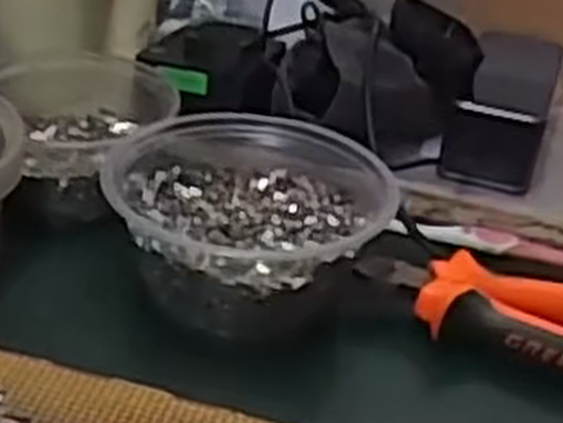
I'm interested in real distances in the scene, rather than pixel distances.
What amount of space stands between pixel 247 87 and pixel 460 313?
0.194 meters

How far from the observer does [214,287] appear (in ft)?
1.617

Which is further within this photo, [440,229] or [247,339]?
[440,229]

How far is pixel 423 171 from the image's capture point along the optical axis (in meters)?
0.636

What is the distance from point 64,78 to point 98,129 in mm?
34

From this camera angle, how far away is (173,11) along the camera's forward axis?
0.803m

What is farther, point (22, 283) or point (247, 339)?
point (22, 283)

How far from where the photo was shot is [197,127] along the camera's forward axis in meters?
0.567

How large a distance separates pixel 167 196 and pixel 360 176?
9.9cm

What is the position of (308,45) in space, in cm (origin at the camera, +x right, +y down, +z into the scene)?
(1.6, -9.8, 67.2)

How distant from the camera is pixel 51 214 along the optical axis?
0.567 m

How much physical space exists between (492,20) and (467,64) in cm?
17.8

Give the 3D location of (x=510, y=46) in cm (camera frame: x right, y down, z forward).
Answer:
(13.9, -10.0, 70.8)

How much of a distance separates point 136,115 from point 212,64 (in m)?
0.052

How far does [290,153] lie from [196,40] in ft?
0.382

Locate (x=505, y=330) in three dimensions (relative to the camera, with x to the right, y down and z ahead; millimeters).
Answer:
(101, 54, 517)

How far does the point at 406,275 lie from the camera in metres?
0.545

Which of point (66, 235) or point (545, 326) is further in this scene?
point (66, 235)

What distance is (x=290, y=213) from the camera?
0.560m

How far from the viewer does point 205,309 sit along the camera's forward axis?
0.505 m

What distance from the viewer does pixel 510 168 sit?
2.143 ft
